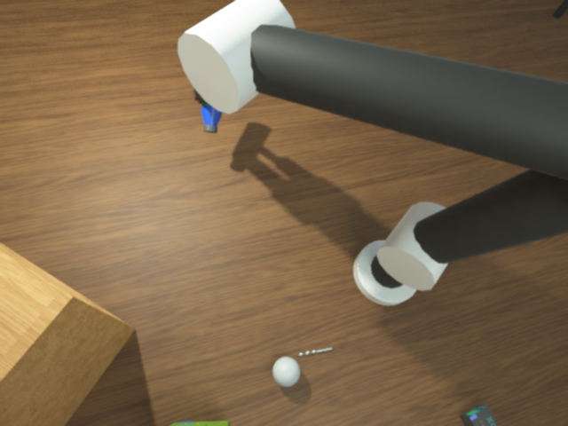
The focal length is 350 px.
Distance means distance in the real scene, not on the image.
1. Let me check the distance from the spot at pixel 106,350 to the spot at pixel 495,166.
1.034 m
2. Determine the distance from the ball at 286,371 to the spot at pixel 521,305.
0.567 m
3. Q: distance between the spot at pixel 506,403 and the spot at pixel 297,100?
0.733 m
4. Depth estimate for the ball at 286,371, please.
0.647 m
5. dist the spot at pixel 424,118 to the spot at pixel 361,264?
0.466 m
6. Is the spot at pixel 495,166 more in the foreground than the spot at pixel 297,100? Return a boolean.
false
